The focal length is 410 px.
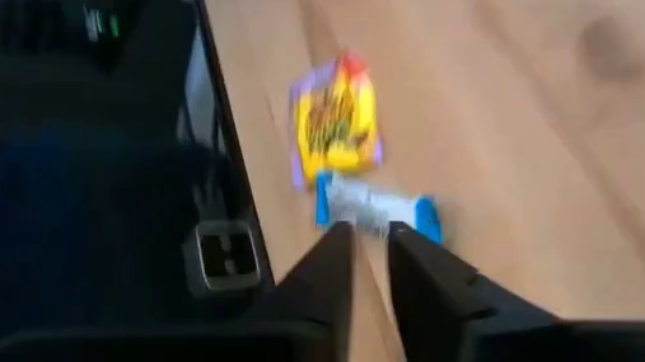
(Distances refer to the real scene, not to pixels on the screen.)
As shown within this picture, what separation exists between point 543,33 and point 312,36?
6.48 inches

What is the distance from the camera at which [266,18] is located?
343mm

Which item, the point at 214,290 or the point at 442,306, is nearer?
the point at 442,306

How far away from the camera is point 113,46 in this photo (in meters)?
0.64

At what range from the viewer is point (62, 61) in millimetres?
616

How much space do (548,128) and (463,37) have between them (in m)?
0.07

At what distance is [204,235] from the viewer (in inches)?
11.89

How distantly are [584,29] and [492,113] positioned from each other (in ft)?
0.17

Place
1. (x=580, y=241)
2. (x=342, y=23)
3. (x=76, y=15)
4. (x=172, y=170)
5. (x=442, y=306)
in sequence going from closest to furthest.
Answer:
(x=442, y=306)
(x=580, y=241)
(x=342, y=23)
(x=172, y=170)
(x=76, y=15)

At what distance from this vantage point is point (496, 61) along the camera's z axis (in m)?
0.20

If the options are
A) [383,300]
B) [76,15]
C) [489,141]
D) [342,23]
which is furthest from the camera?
[76,15]

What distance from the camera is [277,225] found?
31.5cm

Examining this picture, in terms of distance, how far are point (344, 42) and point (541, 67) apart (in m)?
0.13

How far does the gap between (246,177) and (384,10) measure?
0.581 feet

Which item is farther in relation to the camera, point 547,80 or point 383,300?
point 383,300

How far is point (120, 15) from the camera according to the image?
0.62 meters

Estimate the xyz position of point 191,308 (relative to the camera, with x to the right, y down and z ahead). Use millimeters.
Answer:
(-97, 94, 310)

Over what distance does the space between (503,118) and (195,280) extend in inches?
8.87

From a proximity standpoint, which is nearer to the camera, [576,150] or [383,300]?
[576,150]

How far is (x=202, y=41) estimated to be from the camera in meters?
0.43

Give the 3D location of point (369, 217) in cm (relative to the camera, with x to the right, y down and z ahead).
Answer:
(2.6, 2.0, 22.3)

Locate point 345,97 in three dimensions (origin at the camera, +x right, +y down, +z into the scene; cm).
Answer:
(1.5, -5.4, 26.5)

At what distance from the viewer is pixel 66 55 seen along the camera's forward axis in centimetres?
61.6
